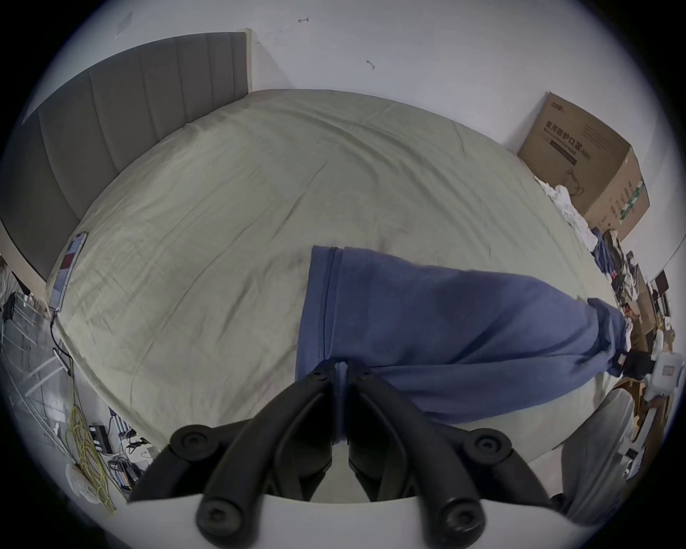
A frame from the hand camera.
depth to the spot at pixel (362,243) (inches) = 7.6
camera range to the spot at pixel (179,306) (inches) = 5.3
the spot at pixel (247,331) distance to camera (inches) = 5.4
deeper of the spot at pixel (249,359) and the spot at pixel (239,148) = spot at pixel (239,148)
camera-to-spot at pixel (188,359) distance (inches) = 4.6
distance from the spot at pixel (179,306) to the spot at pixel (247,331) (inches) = 2.8
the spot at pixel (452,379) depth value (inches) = 5.1
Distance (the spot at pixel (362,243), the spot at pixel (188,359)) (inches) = 7.2
